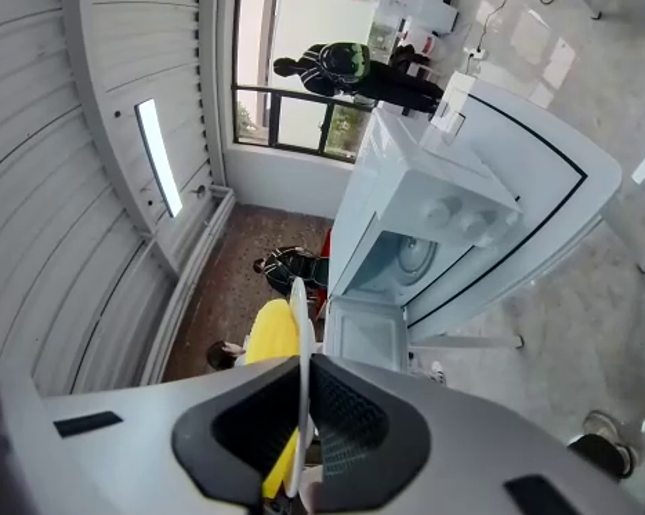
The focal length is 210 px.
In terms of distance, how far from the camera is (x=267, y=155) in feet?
10.414

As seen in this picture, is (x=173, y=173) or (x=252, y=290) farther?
(x=252, y=290)

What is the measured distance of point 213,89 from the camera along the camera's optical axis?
2.239 metres

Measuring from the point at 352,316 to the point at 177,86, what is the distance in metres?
3.078

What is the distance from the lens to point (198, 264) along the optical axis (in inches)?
109.00

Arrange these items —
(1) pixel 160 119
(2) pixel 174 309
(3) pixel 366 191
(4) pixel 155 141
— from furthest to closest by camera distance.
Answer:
(2) pixel 174 309, (1) pixel 160 119, (4) pixel 155 141, (3) pixel 366 191

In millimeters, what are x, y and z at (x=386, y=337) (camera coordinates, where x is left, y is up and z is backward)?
(-183, -229, -566)

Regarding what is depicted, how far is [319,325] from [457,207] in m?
2.758

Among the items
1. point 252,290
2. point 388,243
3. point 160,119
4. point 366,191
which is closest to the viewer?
point 366,191

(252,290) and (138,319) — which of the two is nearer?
(138,319)

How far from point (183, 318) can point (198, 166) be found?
7.700ft

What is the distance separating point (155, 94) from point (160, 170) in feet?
3.087

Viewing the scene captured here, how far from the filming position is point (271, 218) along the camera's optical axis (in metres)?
3.884

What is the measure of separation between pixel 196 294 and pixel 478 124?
3.404m

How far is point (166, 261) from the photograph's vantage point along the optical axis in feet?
7.456

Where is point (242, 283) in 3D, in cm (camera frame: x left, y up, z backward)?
(121.6, -40.2, -302.2)

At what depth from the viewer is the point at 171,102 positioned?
1.760m

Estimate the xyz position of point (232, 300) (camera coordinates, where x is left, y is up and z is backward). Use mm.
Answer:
(1302, -627, -2843)

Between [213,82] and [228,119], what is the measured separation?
67.8 cm

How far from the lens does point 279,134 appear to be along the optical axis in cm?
317.0

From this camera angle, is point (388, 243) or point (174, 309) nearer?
point (388, 243)

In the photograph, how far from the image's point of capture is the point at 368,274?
66.8cm

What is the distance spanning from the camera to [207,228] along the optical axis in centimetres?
297.7
